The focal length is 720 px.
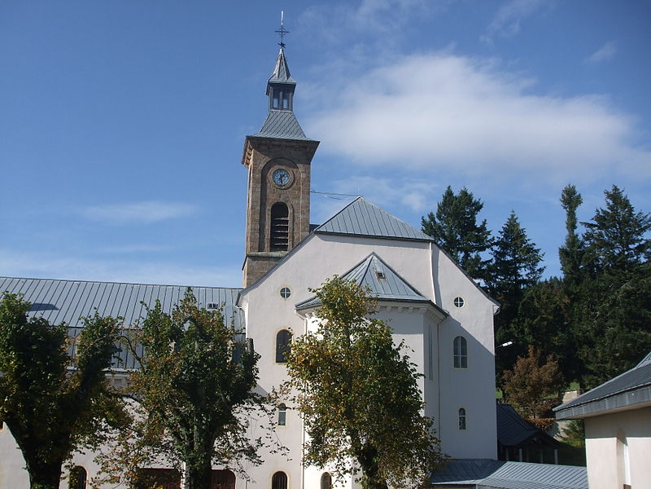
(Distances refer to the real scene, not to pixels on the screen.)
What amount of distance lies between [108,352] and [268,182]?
74.9 ft

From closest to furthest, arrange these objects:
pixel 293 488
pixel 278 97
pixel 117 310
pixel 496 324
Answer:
pixel 293 488
pixel 117 310
pixel 278 97
pixel 496 324

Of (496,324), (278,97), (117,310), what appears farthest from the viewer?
(496,324)

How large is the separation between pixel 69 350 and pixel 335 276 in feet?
59.6

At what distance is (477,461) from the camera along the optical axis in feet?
112

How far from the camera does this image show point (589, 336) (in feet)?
174

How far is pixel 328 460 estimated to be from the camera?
2286cm

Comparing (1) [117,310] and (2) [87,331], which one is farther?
(1) [117,310]

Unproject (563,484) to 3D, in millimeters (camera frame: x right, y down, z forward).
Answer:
(8550, 8609, 25922)

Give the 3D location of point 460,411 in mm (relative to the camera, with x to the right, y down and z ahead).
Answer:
(6642, 8198, 35375)

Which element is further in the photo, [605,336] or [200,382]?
[605,336]

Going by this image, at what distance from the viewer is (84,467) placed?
3434cm

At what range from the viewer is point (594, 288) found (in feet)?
180

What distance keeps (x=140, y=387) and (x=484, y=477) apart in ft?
56.4

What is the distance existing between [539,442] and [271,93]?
2760cm

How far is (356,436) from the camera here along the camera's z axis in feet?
73.1

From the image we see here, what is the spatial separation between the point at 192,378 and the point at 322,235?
15.8 meters

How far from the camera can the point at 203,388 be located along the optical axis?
2220cm

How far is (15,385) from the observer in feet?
69.2

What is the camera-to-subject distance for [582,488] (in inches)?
957

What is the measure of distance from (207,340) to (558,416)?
11.2 m

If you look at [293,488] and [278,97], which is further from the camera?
[278,97]

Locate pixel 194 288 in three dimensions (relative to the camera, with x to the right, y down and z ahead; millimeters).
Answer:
(-7991, 2697, 43875)
